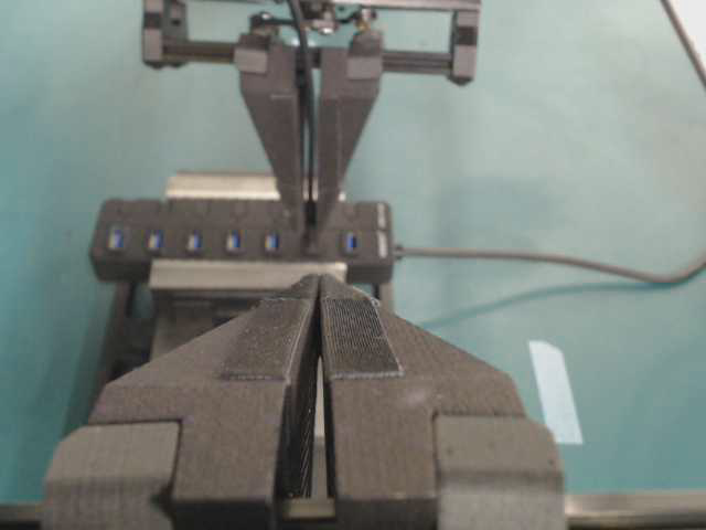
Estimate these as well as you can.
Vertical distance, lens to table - 35.1 centimetres.
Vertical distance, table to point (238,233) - 5.1 centimetres.
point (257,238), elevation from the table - 5.1 centimetres.
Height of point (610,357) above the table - 0.0 centimetres.
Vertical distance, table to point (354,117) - 14.9 centimetres.
